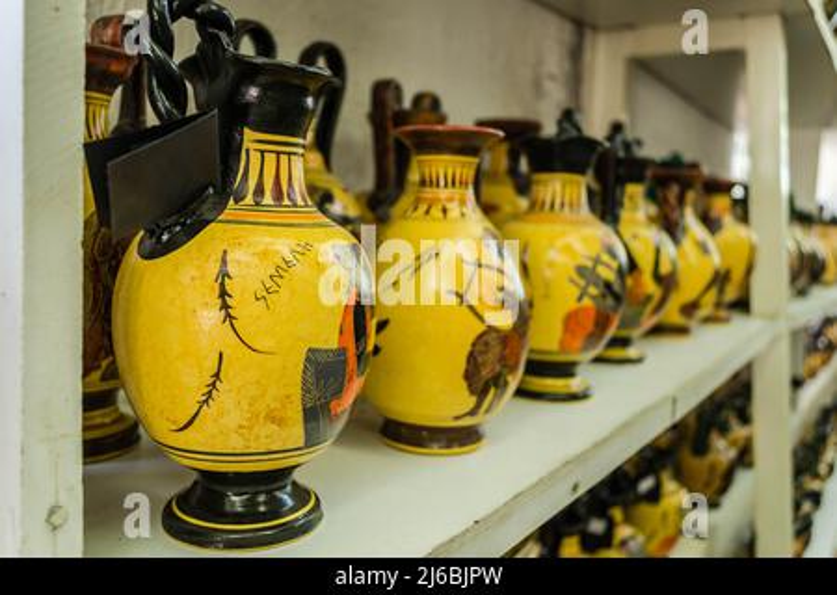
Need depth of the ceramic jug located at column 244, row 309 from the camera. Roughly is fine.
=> I'd estimate 0.57 m.
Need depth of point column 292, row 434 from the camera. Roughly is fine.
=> I'd estimate 0.59 m.
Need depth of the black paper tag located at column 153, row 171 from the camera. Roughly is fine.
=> I'd estimate 0.56 m.
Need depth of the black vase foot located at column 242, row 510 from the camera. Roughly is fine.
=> I'd estimate 0.61 m.
